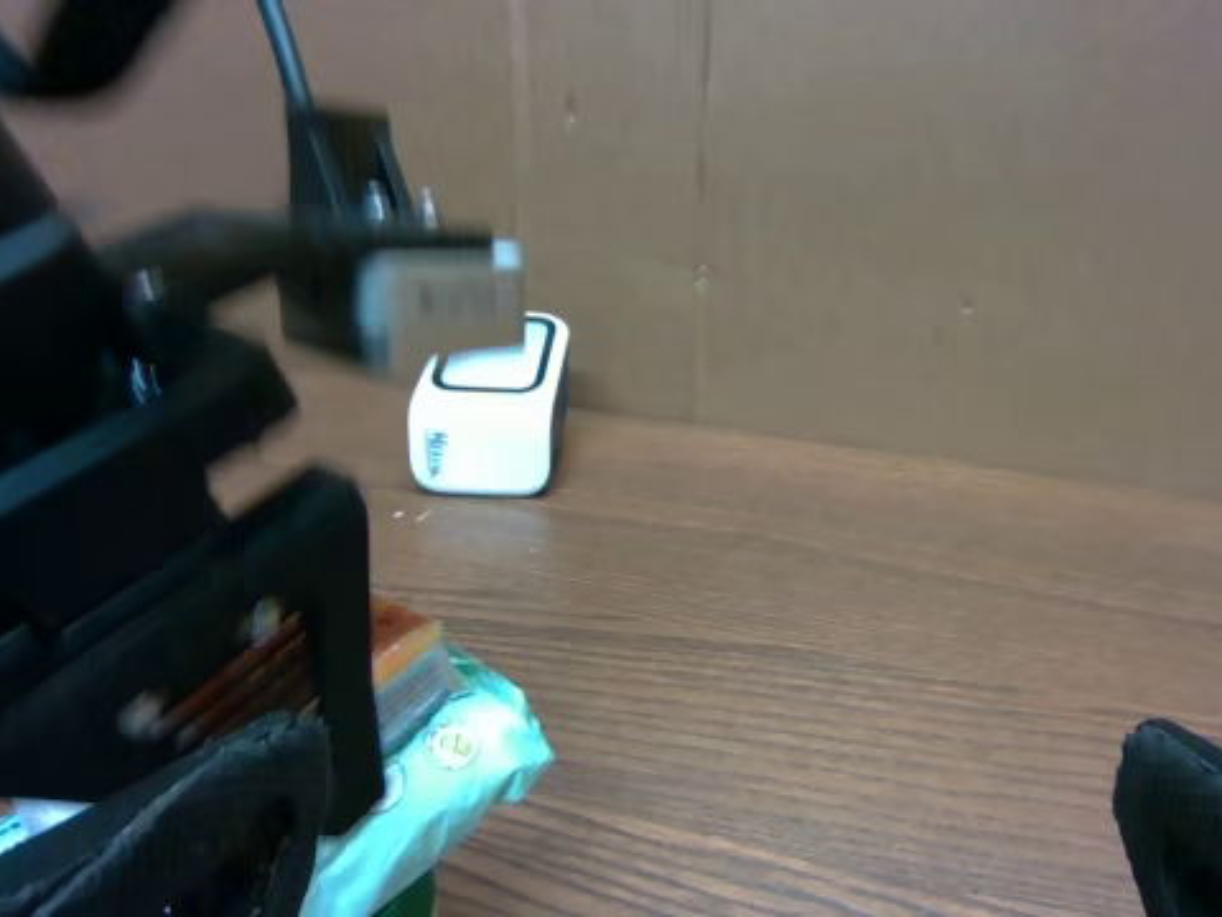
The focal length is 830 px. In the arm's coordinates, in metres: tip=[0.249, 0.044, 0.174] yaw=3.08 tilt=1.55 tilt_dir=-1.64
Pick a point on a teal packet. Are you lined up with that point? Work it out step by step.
Teal packet: at (469, 765)
Going straight down, the gripper lands: below the picture
Offset right in the picture ≈ -0.056 m
Offset up in the picture ≈ 0.073 m
Picture right, in the arm's axes = (cos(yaw), sin(yaw)) = (cos(3.08), sin(3.08)) = (-0.998, 0.062)
Picture up, in the arm's axes = (-sin(yaw), cos(yaw)) = (-0.062, -0.998)
Move = offset right * picture right + offset up * picture up = -0.056 * (-0.998, 0.062) + 0.073 * (-0.062, -0.998) = (0.051, -0.076) m
Target = tip + move = (0.249, 0.044) + (0.051, -0.076) = (0.300, -0.032) m
Distance to move = sqrt(0.051^2 + (-0.076)^2) = 0.092 m
Lined up (within 0.02 m)? 0.092 >= 0.02, so no
